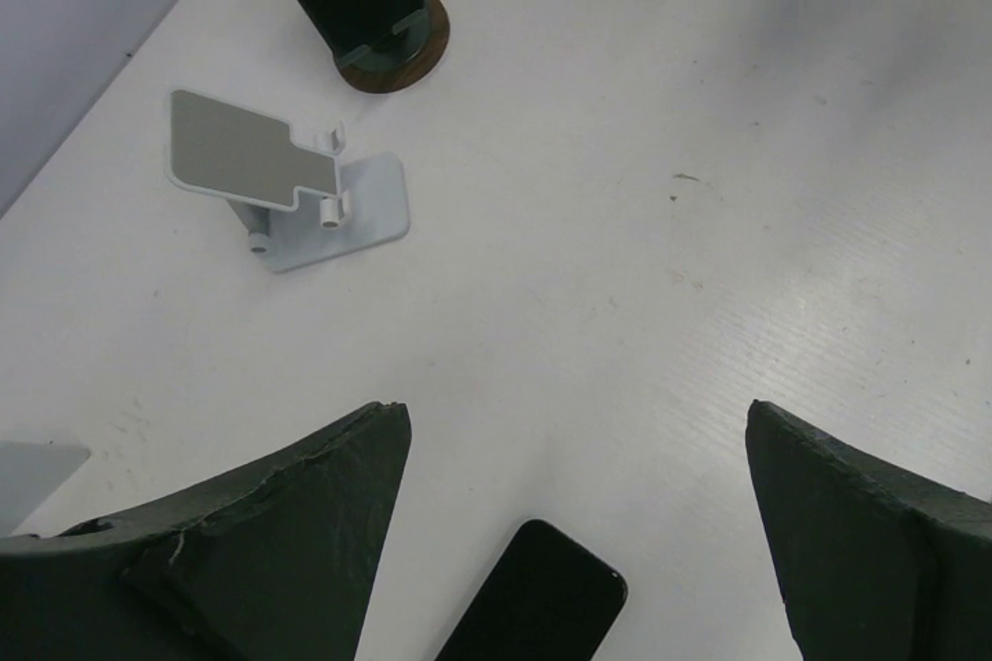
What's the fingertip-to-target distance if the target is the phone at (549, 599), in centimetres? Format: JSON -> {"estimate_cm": 21.3}
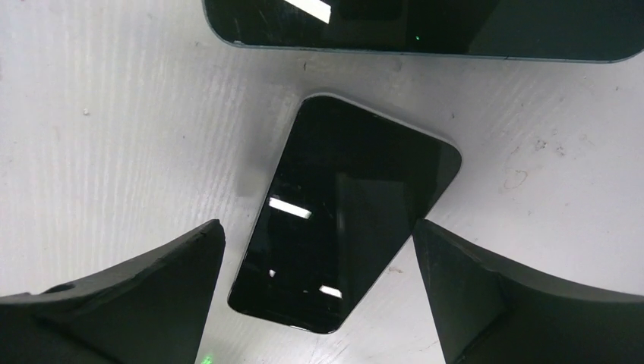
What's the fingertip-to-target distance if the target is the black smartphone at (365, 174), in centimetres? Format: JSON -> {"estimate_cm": 3.1}
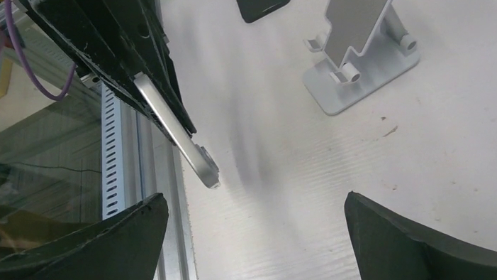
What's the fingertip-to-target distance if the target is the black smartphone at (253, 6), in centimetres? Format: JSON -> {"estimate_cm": 35.5}
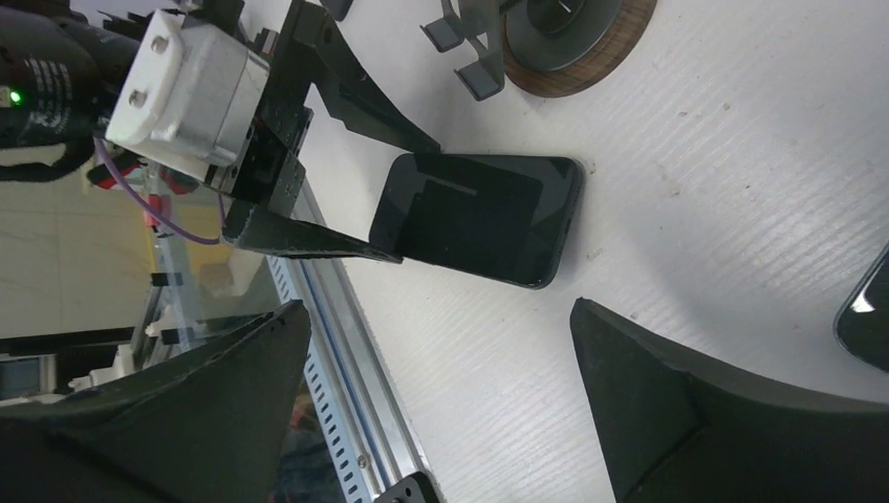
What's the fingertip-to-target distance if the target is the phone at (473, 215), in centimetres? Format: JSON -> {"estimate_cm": 12.7}
